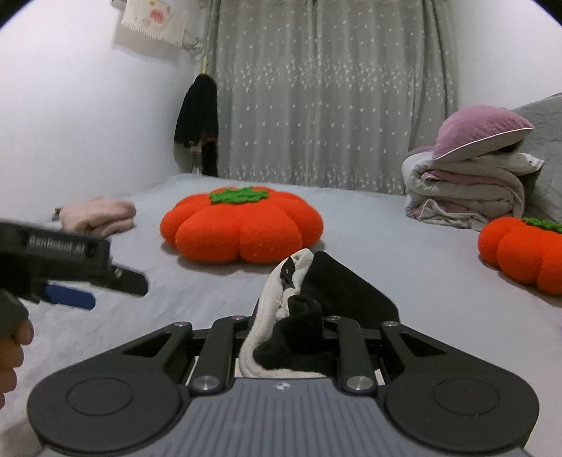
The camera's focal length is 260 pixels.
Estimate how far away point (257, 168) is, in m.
2.530
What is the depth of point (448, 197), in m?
0.815
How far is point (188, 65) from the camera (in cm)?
223.1
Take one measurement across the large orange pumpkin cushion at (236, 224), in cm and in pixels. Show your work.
Real size ≈ 36.3 cm
Endpoints: (160, 224), (322, 225)
Apparent size = √((322 - 160)² + (225 - 224)²) = 162 px
